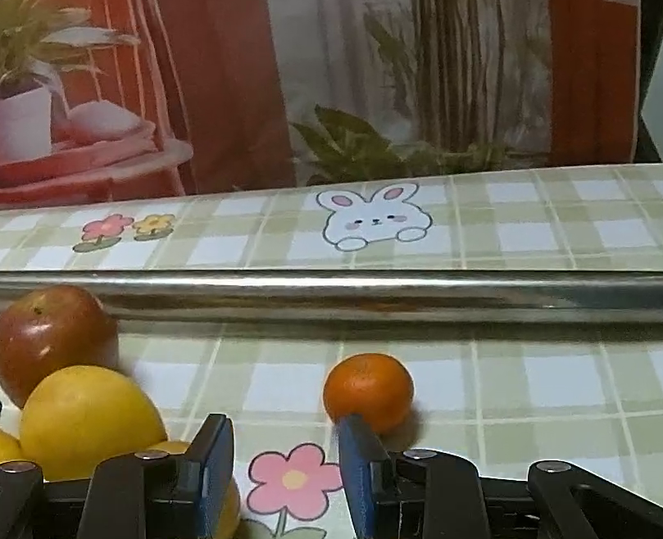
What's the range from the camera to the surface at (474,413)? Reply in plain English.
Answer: Measured from the camera, the surface at (474,413) is 26 cm away.
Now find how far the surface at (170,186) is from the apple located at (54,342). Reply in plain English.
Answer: The Euclidean distance from the apple located at (54,342) to the surface at (170,186) measures 45 cm.
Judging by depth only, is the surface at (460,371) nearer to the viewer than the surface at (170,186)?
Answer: yes
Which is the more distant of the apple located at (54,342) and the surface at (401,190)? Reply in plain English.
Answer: Of the apple located at (54,342) and the surface at (401,190), the more remote from the camera is the surface at (401,190).
